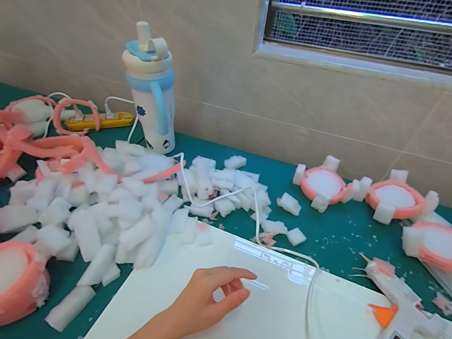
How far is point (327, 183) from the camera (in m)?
0.533
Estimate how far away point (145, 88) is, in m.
0.479
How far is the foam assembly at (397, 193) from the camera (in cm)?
52.8
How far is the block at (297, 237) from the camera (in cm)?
46.7
